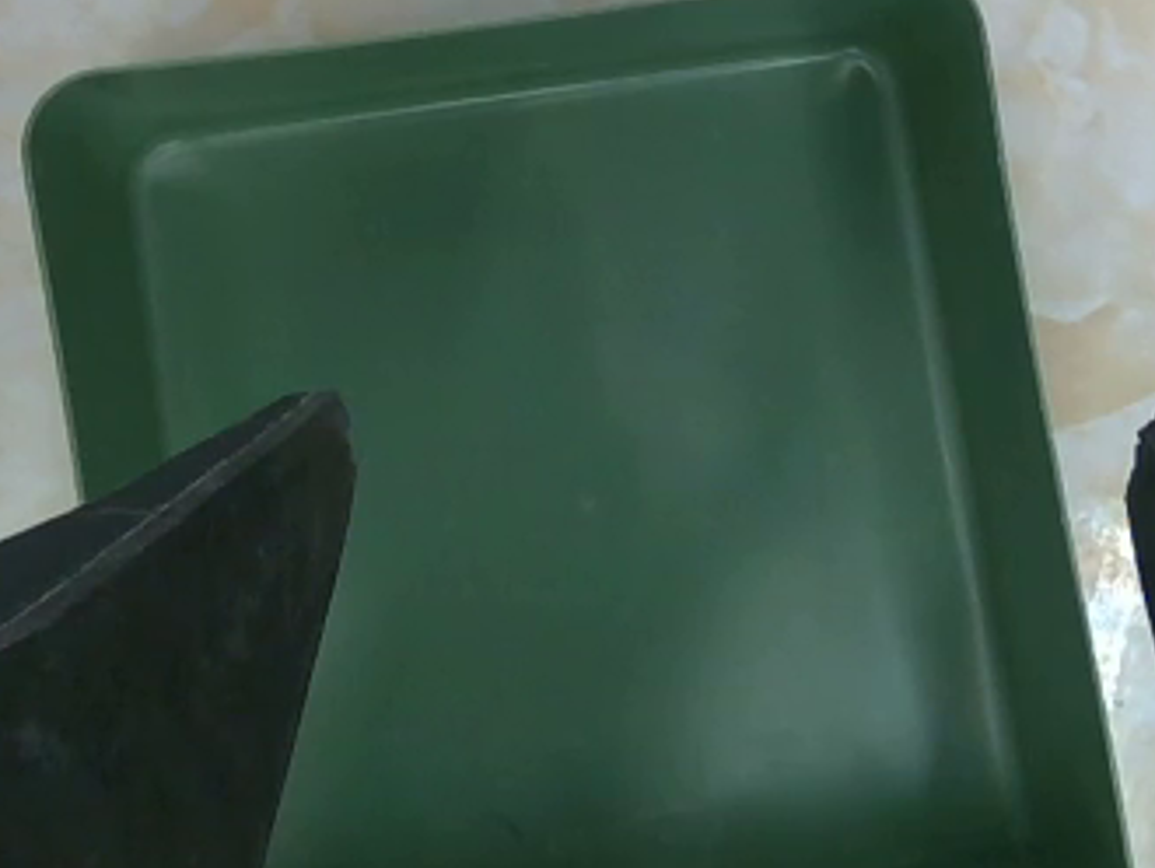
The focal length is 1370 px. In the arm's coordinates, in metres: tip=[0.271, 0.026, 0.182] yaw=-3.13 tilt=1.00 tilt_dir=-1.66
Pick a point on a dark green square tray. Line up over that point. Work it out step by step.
Dark green square tray: pixel (708, 666)
Where the gripper would land: (633, 440)
Error right in the image ≈ 0.016 m
Error up in the image ≈ -0.050 m
Image right, in the arm's axes = (cos(yaw), sin(yaw)) = (cos(-3.13), sin(-3.13)) = (-1.000, -0.012)
Image up, in the arm's axes = (-sin(yaw), cos(yaw)) = (0.012, -1.000)
Move = error right × image right + error up × image up = 0.016 × (-1.000, -0.012) + (-0.050) × (0.012, -1.000) = (-0.017, 0.050) m
Goal = tip + move = (0.271, 0.026) + (-0.017, 0.050) = (0.254, 0.076) m
Distance to move = √((-0.017)² + 0.050²) = 0.053 m
Lined up before the move (within 0.02 m)? 0.053 ≥ 0.02, so no
